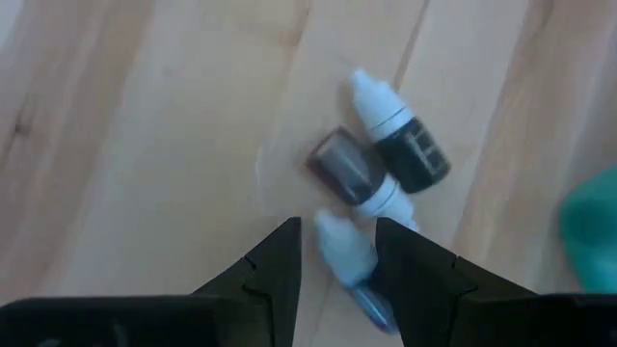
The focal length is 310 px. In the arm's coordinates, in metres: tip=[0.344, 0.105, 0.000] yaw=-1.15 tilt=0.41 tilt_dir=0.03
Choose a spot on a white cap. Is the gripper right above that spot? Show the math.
White cap: at (384, 112)
Spot straight below the gripper: (337, 227)
Offset right in the picture ≈ 0.016 m
Offset up in the picture ≈ 0.041 m
Picture right, in the arm's axes = (cos(yaw), sin(yaw)) = (cos(-1.15), sin(-1.15)) = (0.408, -0.913)
Picture up, in the arm's axes = (-sin(yaw), cos(yaw)) = (0.913, 0.408)
Move = offset right × picture right + offset up × picture up = 0.016 × (0.408, -0.913) + 0.041 × (0.913, 0.408) = (0.044, 0.002) m
Goal = tip + move = (0.344, 0.105) + (0.044, 0.002) = (0.388, 0.107) m
Distance to move = √(0.044² + 0.002²) = 0.044 m
Lined up (within 0.02 m)? 0.044 ≥ 0.02, so no
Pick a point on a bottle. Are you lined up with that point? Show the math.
Bottle: at (416, 163)
Spot straight below the gripper: (337, 227)
Offset right in the picture ≈ 0.028 m
Offset up in the picture ≈ 0.024 m
Picture right, in the arm's axes = (cos(yaw), sin(yaw)) = (cos(-1.15), sin(-1.15)) = (0.408, -0.913)
Picture up, in the arm's axes = (-sin(yaw), cos(yaw)) = (0.913, 0.408)
Move = offset right × picture right + offset up × picture up = 0.028 × (0.408, -0.913) + 0.024 × (0.913, 0.408) = (0.033, -0.016) m
Goal = tip + move = (0.344, 0.105) + (0.033, -0.016) = (0.377, 0.089) m
Distance to move = √(0.033² + (-0.016)²) = 0.037 m
Lined up (within 0.02 m)? 0.037 ≥ 0.02, so no
